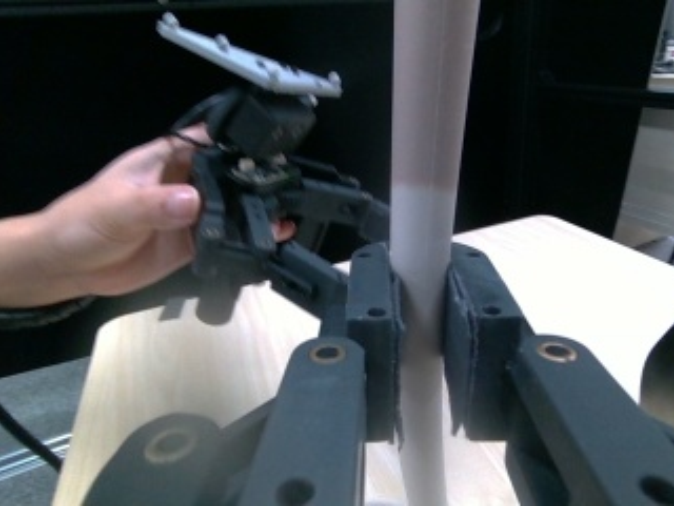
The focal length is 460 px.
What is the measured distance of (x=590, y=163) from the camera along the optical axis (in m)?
1.239

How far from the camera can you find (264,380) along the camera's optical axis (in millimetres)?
386

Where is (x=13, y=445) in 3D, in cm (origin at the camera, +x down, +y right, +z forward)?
(53.8, -89.7, 134.6)

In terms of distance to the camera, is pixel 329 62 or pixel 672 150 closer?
pixel 329 62

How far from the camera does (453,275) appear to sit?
94 millimetres

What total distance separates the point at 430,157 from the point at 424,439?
69mm

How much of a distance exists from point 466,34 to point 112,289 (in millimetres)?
263

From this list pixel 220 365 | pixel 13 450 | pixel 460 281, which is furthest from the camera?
pixel 13 450

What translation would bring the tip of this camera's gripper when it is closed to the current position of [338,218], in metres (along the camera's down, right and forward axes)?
(-0.030, -0.017, 0.181)

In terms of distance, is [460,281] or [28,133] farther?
[28,133]

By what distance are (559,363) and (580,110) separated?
4.571 ft

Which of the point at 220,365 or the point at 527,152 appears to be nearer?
the point at 220,365

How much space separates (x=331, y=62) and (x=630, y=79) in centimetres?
76.6

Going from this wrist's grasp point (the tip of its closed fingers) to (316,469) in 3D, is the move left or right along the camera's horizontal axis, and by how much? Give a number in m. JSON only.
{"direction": "left", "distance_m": 0.021}

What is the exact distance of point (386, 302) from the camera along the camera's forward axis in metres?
0.083

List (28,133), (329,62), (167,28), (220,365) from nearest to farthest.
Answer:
1. (167,28)
2. (220,365)
3. (28,133)
4. (329,62)

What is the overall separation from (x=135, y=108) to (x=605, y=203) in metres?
1.251

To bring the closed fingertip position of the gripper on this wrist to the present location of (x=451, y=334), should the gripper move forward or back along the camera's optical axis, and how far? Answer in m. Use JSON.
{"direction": "back", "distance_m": 0.022}

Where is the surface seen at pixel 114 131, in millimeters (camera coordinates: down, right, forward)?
(-288, -524, 1127)

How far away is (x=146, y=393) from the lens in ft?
1.287

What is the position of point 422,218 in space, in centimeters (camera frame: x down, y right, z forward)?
(-0.7, 1.7, 8.8)

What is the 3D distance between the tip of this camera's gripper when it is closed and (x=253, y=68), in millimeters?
157

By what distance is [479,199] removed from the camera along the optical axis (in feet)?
5.054

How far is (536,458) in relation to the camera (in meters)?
0.066

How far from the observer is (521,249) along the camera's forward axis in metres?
0.550

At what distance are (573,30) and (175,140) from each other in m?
1.305

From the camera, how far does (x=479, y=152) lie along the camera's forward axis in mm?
1471
